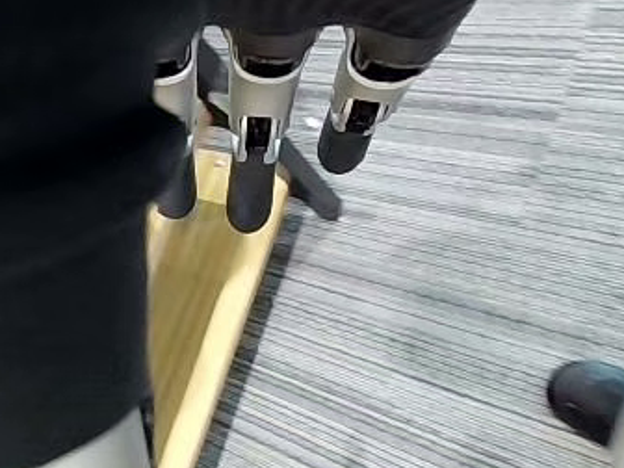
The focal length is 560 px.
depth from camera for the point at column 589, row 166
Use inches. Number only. 22.9
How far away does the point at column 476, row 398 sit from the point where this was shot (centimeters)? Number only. 56.1
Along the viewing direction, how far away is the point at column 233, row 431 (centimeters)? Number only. 63.0
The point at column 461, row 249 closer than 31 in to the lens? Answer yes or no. yes
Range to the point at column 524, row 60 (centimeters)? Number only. 62.6
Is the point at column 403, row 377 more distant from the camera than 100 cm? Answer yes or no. no
